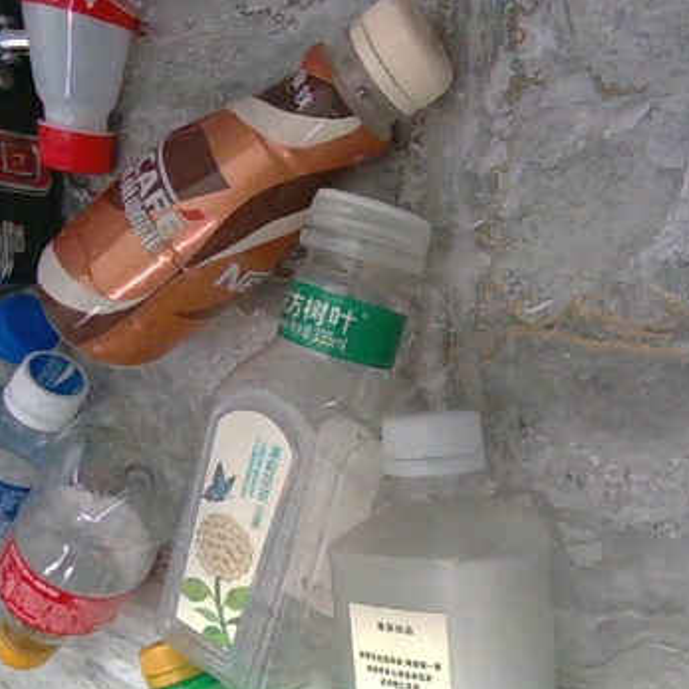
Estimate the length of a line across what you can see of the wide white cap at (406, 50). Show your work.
Actual span ≈ 2.3 cm
Opposite edges: (367, 74), (434, 34)
Apparent span = √((434 − 367)² + (74 − 34)²) = 78 px
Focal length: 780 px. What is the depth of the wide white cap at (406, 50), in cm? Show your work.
Distance = focal length × actual span / apparent span = 780 × 2.3 / 78 = 23.0 cm
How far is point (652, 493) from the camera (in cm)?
23.1
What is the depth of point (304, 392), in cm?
23.7
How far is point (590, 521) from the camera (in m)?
0.243
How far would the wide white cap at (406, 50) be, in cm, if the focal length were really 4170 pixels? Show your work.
Distance = focal length × actual span / apparent span = 4170 × 2.3 / 78 = 123.0 cm
